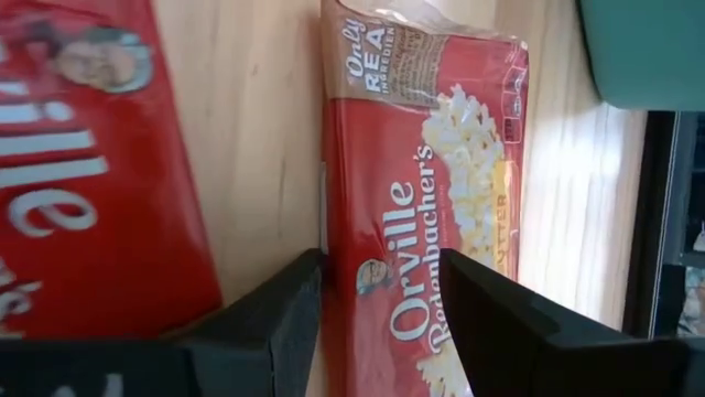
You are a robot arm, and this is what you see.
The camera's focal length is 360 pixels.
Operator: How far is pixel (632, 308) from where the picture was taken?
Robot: 32.6 cm.
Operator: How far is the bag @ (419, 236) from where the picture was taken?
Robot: 11.1 cm.
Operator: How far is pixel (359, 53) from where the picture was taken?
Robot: 9.6 cm.
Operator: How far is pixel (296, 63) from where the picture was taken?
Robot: 9.8 cm.
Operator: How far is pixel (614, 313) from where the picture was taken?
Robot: 31.5 cm.
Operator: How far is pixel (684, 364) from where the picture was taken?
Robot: 3.7 cm.
